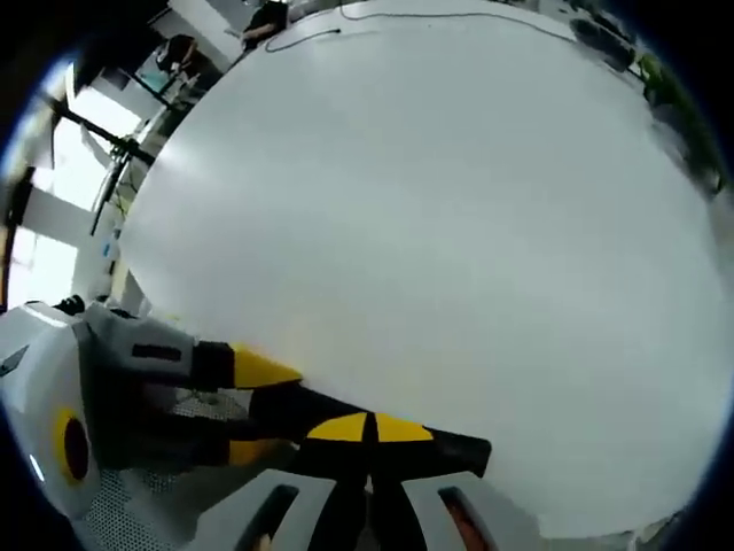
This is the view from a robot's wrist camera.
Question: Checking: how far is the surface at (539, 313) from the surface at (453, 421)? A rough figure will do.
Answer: Roughly 8 cm

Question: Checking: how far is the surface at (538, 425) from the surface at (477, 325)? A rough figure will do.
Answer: Roughly 7 cm

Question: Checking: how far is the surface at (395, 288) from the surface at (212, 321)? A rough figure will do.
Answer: Roughly 16 cm

